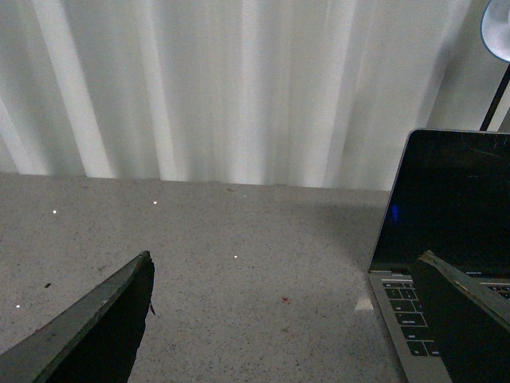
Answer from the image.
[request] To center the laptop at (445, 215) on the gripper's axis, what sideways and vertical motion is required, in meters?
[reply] 0.220 m to the right, 0.140 m down
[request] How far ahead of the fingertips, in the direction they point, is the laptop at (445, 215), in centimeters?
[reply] 23.8 cm
